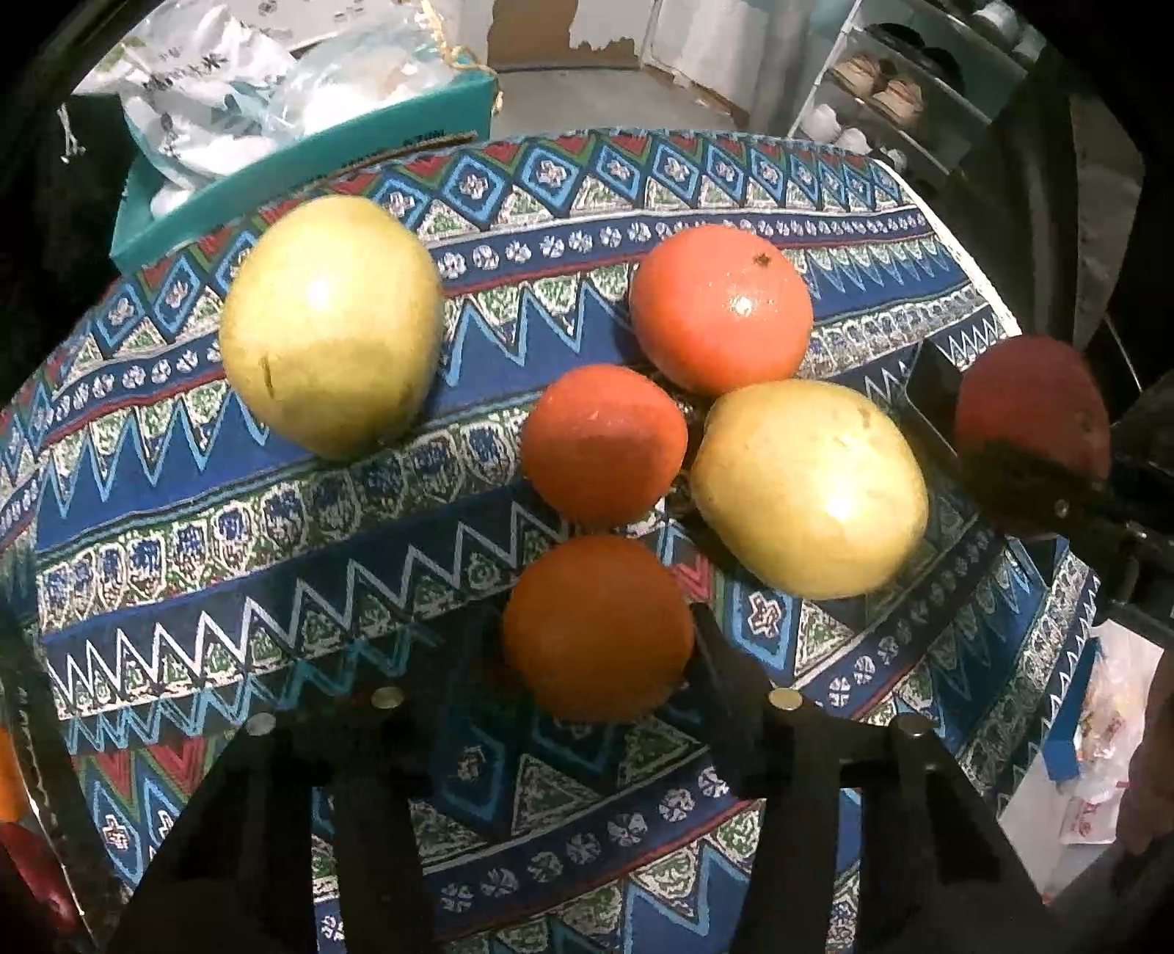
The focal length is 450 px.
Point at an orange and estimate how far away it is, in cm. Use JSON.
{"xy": [596, 627], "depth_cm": 9.3}
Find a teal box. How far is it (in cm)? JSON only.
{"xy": [344, 144], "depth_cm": 22.8}
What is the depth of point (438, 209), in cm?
15.4
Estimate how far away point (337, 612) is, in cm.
11.3
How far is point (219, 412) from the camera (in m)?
0.119
